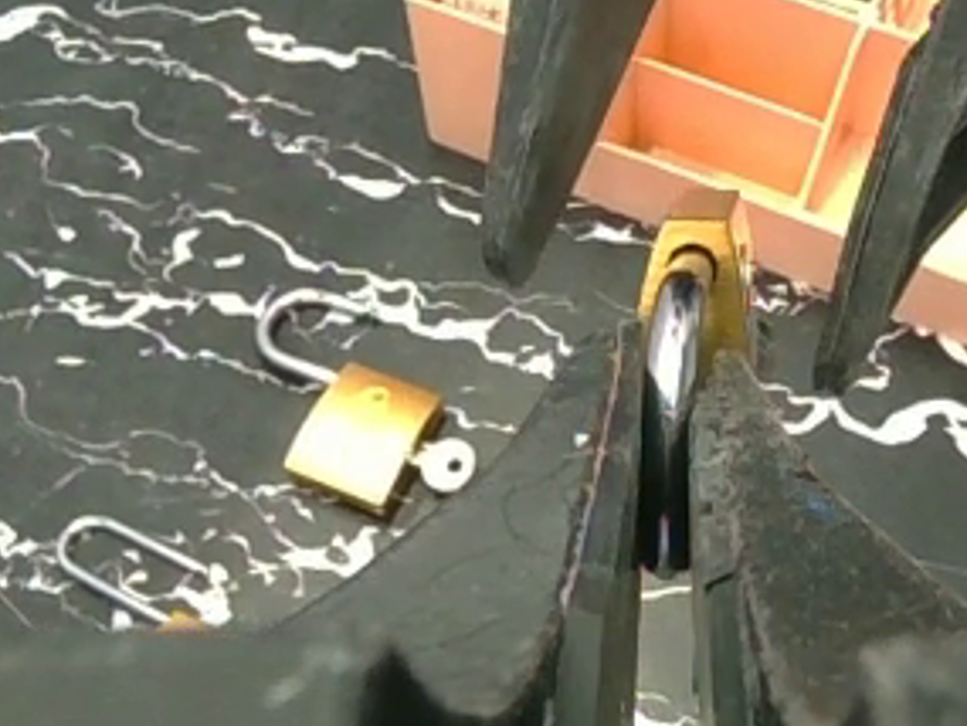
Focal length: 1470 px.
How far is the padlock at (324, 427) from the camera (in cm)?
50.8
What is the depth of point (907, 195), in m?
0.191
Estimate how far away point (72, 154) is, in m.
0.607
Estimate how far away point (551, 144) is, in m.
0.205
